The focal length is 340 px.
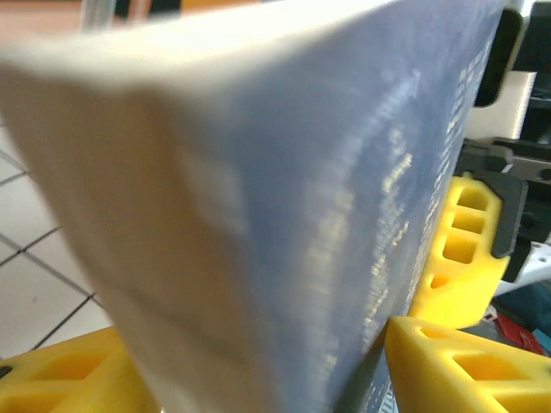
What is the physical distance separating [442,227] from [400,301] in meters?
0.043

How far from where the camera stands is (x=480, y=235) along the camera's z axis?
4.81 inches

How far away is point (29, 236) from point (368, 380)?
47.1cm

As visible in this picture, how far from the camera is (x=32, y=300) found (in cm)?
37.4

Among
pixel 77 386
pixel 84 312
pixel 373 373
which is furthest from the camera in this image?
pixel 84 312

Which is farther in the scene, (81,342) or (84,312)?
(84,312)

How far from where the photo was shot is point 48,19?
0.647 m

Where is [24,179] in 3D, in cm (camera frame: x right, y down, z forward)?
(-35.4, -4.1, 47.8)

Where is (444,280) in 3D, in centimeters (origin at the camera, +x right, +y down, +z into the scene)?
(5.9, 2.5, 11.8)

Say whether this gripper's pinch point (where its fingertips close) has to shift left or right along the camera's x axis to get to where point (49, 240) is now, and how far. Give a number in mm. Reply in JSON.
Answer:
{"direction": "left", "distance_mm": 290}

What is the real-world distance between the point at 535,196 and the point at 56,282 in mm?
461

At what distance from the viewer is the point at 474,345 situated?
73mm

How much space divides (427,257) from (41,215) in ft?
1.618

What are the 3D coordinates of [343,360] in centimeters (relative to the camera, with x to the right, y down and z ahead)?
(1.5, 3.2, 7.2)

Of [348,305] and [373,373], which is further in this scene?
[373,373]

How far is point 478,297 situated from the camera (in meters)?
0.118

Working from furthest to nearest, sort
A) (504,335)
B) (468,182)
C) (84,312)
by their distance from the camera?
1. (504,335)
2. (84,312)
3. (468,182)

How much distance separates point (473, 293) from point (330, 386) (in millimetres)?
75

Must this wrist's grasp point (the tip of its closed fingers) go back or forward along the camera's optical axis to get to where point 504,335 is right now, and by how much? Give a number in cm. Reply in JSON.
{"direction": "forward", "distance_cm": 65.8}

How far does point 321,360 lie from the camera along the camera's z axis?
63mm

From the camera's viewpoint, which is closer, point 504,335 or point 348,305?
point 348,305

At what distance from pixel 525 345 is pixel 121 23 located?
113.5cm

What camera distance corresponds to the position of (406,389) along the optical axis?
0.267 feet

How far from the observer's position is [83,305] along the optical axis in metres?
0.394

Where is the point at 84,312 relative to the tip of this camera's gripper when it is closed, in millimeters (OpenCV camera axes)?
(-219, 86, 294)

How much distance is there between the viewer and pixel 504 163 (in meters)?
0.142

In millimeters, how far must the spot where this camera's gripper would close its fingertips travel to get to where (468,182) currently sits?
99
